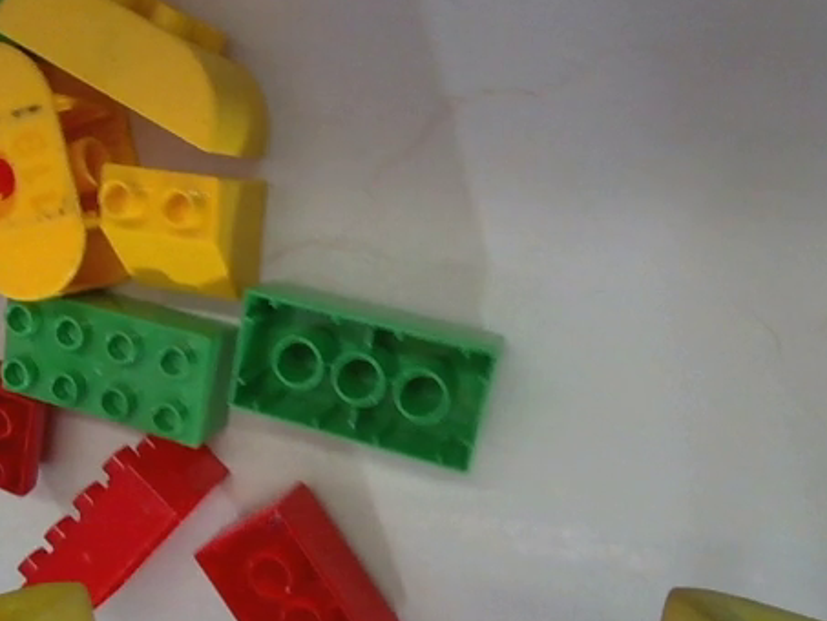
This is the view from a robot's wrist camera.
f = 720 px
[request] Approaching the green three-hole brick at column 366, row 373 to sweep it over to the green eight-stud brick at column 115, row 368: come at it from the left or right, in camera terms?
[reply] right
[request] Someone named the side of the green eight-stud brick at column 115, row 368 that the red brick at column 307, row 609 is on and got it right. Which side did they name, right or left?
[reply] right
[request] If you convert top-origin pixel y to y-up coordinates using y' = height - y, which has the smaller y', the green eight-stud brick at column 115, row 368 or the red brick at column 307, row 609?
[reply] the red brick
